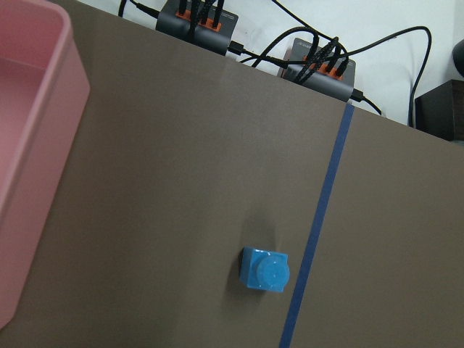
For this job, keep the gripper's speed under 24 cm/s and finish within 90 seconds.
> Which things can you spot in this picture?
Blue block, pink container, cables, grey and black devices, striped brown surface
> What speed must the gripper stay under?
24 cm/s
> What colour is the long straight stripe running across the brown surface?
The stripe is dark blue.
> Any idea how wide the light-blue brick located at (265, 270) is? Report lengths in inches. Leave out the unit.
1.3
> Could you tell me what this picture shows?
A small blue block sits on a brown surface beside a blue stripe, with part of a pink container on the left and dark devices with cables along the top.
